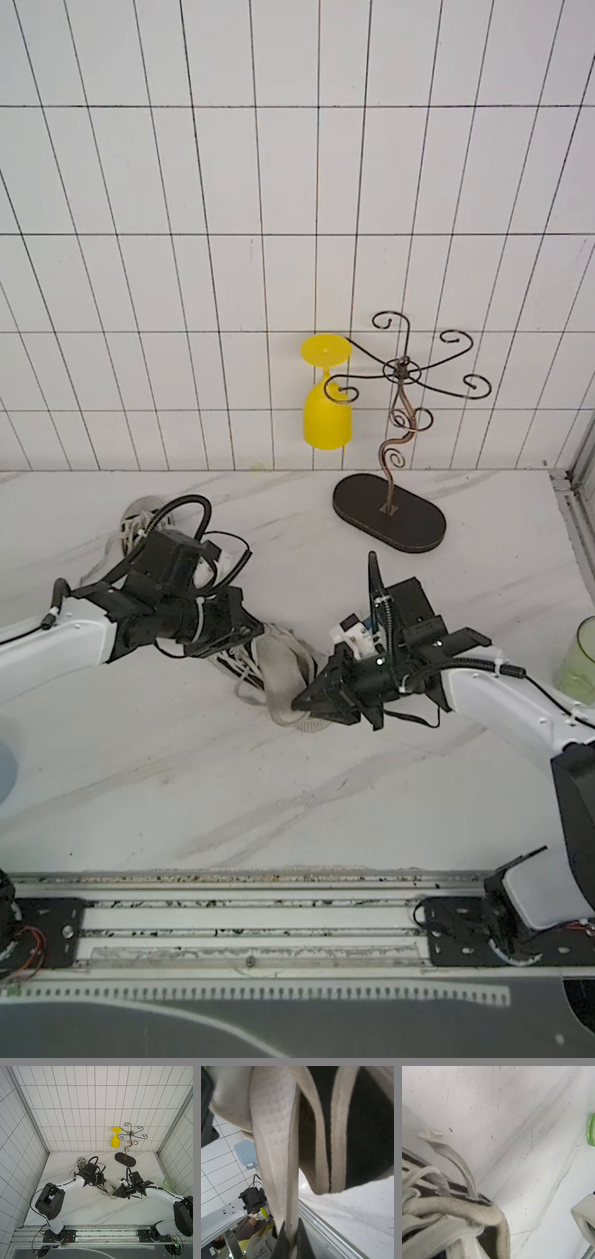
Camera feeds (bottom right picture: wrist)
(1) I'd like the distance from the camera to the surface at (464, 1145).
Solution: 0.241 m
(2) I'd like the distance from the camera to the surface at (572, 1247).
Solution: 0.524 m
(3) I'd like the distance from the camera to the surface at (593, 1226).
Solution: 0.177 m
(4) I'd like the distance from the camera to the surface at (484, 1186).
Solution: 0.277 m
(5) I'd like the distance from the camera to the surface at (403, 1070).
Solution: 0.171 m
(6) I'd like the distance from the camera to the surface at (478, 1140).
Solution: 0.257 m
